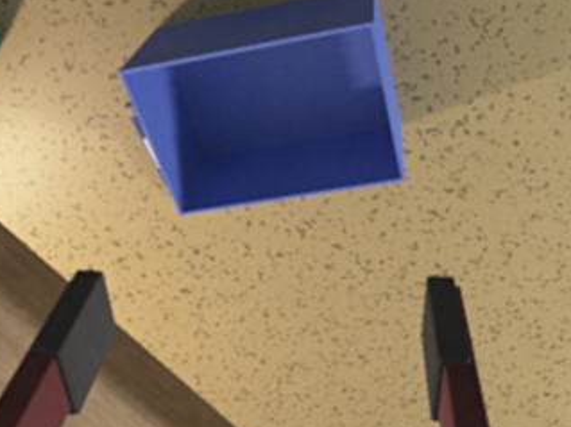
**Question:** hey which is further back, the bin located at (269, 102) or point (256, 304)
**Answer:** Point (256, 304)

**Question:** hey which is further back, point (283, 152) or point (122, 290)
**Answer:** Point (122, 290)

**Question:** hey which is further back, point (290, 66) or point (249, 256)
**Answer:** Point (249, 256)

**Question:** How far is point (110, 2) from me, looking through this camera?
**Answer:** About 472 millimetres

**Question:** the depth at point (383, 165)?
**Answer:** About 455 millimetres

